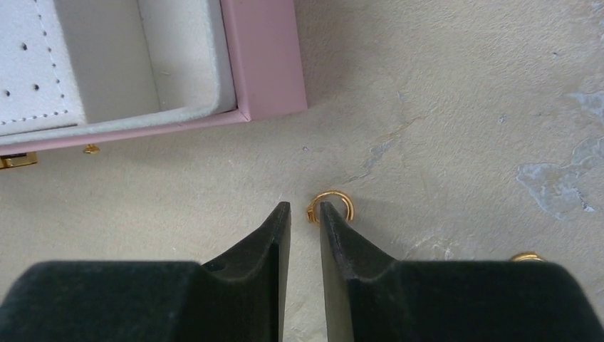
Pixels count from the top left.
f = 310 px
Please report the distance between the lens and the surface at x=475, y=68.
14 centimeters
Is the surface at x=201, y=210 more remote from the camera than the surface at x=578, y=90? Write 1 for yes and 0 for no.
1
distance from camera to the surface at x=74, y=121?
9 centimeters
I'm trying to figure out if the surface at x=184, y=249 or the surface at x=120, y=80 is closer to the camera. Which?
the surface at x=120, y=80
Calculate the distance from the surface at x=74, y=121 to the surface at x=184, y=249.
12 centimeters
